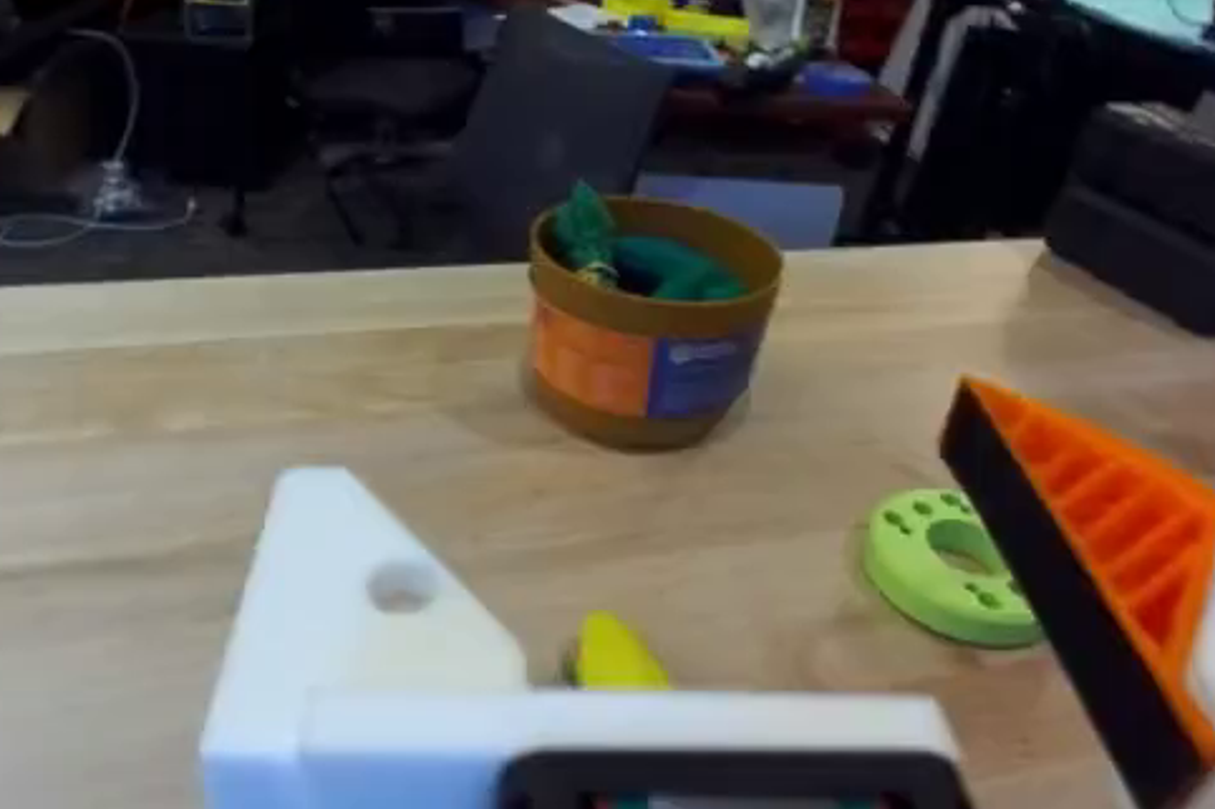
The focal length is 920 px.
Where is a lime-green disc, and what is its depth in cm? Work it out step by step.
Location: (959, 565)
Opposite edges: (892, 494), (977, 645)
Span in the image = √((977 - 892)² + (645 - 494)²) = 173 px
True span ≈ 8.2 cm
Depth = focal length · true span / span in the image = 920 · 8.2 / 173 = 43.6 cm
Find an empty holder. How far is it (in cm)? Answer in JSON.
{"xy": [641, 371], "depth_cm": 46.8}
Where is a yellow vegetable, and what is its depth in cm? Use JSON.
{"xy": [618, 656], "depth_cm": 34.9}
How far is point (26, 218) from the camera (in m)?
2.707
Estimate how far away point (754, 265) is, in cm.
52.0
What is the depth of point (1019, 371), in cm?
61.2
